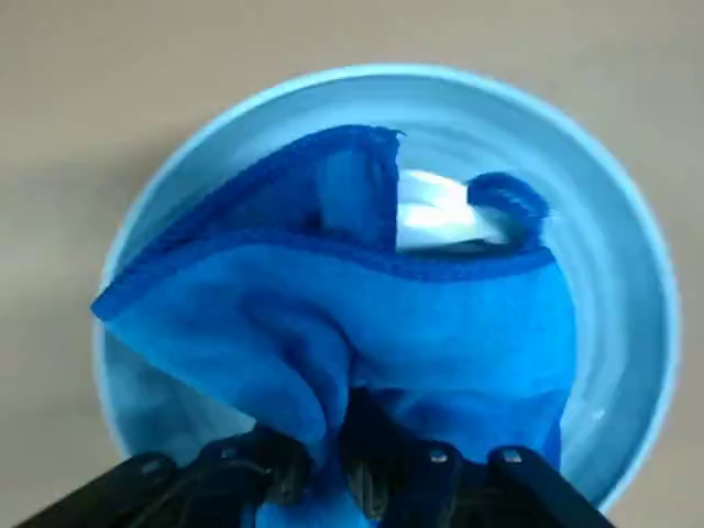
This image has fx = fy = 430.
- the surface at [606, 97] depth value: 15cm
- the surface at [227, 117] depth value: 12cm
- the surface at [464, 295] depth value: 14cm
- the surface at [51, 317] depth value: 17cm
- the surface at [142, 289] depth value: 13cm
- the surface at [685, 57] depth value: 15cm
